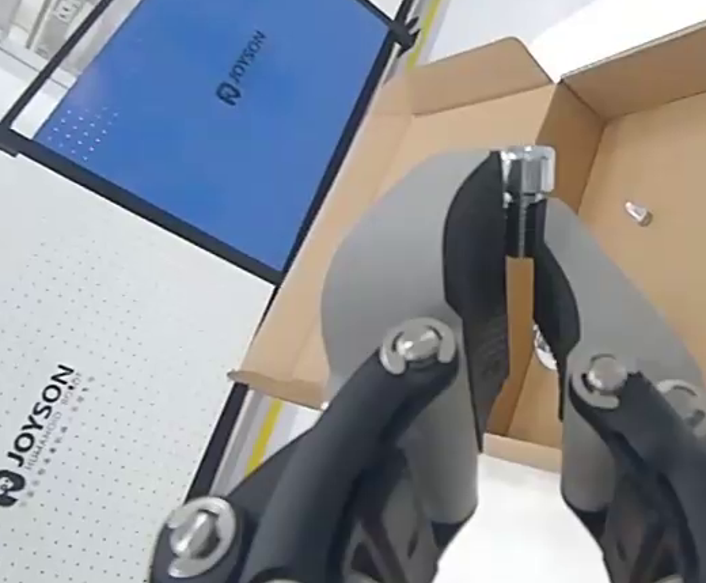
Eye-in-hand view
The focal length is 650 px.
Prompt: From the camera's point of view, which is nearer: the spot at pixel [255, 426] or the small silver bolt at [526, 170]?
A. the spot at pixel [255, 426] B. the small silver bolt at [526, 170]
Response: B.

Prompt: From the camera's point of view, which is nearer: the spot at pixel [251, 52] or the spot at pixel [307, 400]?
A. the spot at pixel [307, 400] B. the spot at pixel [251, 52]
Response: A.

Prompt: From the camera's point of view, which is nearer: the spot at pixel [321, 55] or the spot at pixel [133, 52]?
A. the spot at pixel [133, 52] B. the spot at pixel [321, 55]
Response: A.

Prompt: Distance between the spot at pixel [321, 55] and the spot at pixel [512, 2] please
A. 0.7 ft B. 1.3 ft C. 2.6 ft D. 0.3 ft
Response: C.

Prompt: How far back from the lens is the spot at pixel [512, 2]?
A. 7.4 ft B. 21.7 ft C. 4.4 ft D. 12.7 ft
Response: A.

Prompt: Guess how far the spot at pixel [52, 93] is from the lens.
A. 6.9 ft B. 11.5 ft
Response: A.

